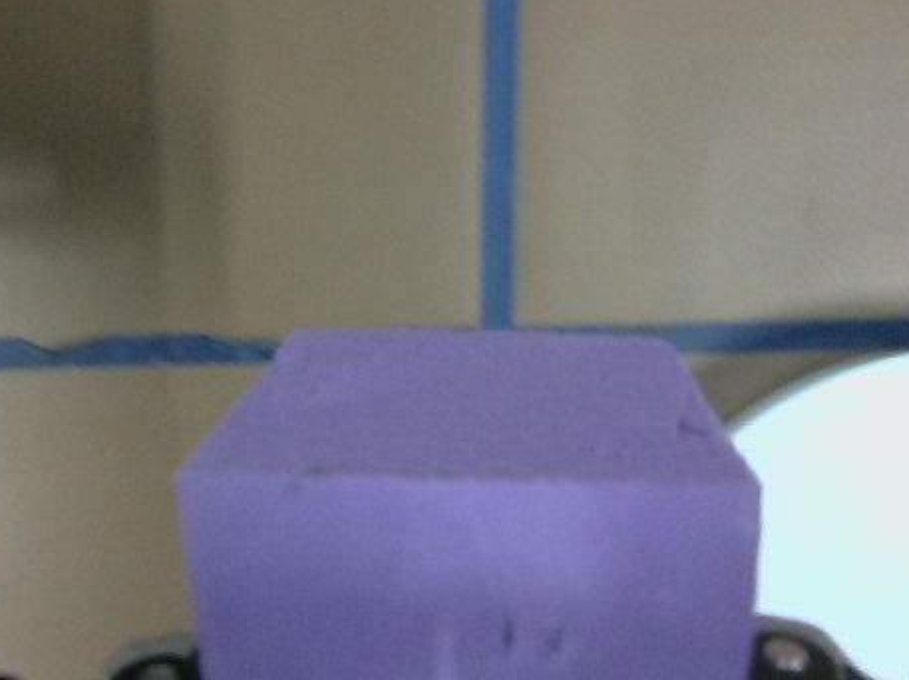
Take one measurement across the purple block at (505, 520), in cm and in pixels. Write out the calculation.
True span: about 6.3 cm
Edge pixels: (181, 520), (758, 520)
Apparent span = 758 - 181 = 577 px
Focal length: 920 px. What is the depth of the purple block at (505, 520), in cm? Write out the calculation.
Distance = focal length * true span / apparent span = 920 * 6.3 / 577 = 10.0 cm
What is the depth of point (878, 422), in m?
0.251
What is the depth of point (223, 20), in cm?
23.0
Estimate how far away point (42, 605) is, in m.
0.270
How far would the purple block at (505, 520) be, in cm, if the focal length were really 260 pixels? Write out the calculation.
Distance = focal length * true span / apparent span = 260 * 6.3 / 577 = 2.8 cm
